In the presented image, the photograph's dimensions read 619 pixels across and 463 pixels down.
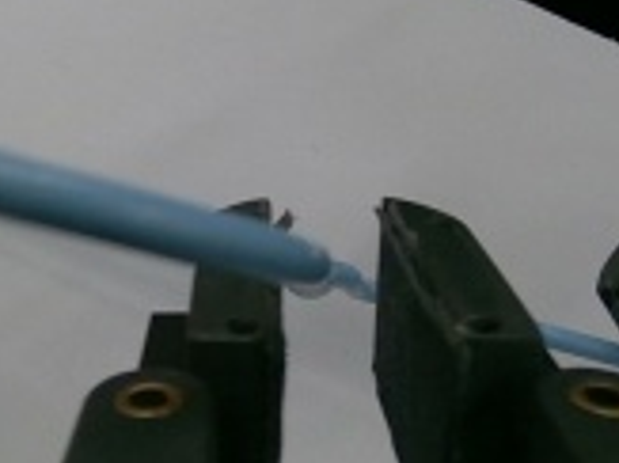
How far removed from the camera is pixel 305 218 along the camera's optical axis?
0.29 metres

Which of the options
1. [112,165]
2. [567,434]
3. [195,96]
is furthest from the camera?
[195,96]

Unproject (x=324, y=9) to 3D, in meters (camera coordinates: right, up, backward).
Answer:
(0.007, 0.110, -0.409)

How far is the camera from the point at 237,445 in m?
0.08

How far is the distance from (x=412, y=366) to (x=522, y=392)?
1.5 centimetres

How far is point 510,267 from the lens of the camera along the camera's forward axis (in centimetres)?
29.5

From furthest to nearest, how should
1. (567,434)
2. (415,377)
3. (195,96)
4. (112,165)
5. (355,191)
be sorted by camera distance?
(195,96), (355,191), (112,165), (415,377), (567,434)

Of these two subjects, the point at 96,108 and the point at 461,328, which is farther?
the point at 96,108

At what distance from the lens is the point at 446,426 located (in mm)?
82

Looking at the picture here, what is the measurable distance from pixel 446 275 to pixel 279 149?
22.9 cm

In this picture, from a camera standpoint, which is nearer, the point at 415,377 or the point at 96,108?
the point at 415,377

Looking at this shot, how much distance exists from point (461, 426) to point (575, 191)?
276 mm

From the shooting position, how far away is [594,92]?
1.322ft

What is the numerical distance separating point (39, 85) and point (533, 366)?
0.27m

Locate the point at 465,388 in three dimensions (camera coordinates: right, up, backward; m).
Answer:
(0.015, -0.015, -0.079)

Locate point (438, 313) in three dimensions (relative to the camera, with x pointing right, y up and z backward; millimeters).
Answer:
(13, -8, -86)

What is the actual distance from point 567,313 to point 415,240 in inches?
7.95

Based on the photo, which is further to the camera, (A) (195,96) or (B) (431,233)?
(A) (195,96)

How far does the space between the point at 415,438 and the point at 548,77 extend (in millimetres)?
343

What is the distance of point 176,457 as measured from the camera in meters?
0.07

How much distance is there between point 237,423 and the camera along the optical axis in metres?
0.08

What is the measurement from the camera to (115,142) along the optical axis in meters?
0.30

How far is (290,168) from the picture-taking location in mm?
309
